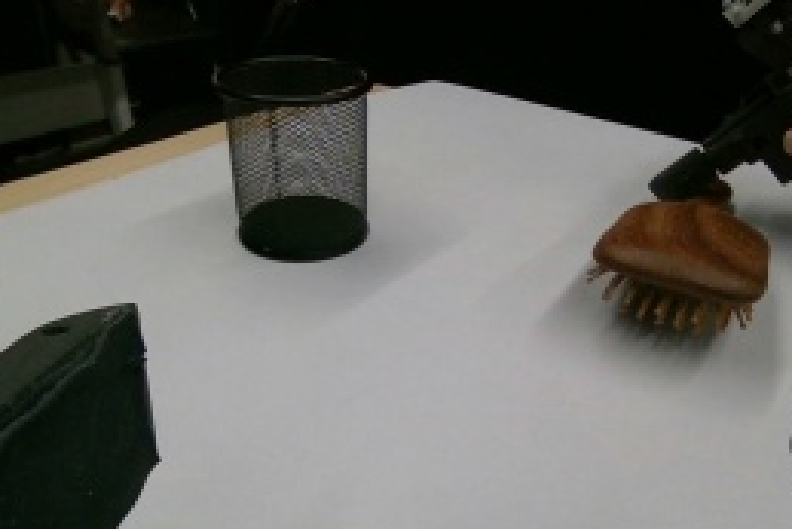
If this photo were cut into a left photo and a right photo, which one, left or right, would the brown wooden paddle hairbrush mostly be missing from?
left
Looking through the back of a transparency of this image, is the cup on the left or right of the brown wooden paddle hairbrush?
right
